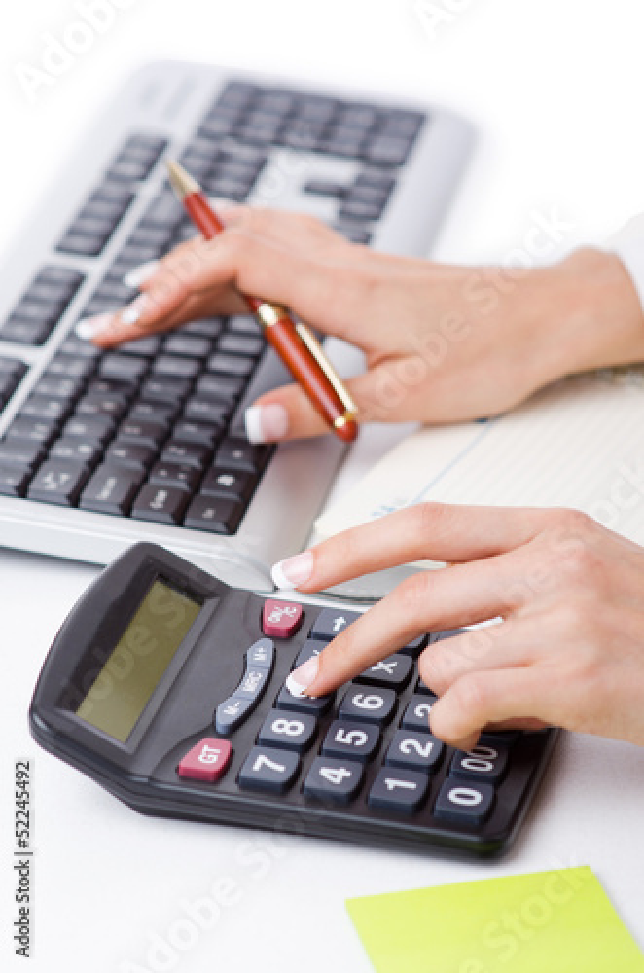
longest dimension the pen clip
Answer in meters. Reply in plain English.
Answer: The actual length of the pen clip is close to 0.036 m.
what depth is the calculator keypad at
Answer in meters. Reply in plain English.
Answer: The image puts the calculator keypad at a depth of 0.531 m.
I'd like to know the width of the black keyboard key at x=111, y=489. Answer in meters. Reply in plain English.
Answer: A gripper closing on the black keyboard key at x=111, y=489 needs an opening of about 0.016 m.
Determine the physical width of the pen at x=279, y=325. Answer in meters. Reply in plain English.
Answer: The pen at x=279, y=325 is approximately 0.011 m in width.
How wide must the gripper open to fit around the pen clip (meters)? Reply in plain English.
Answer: The pen clip has a width of 0.003 m.
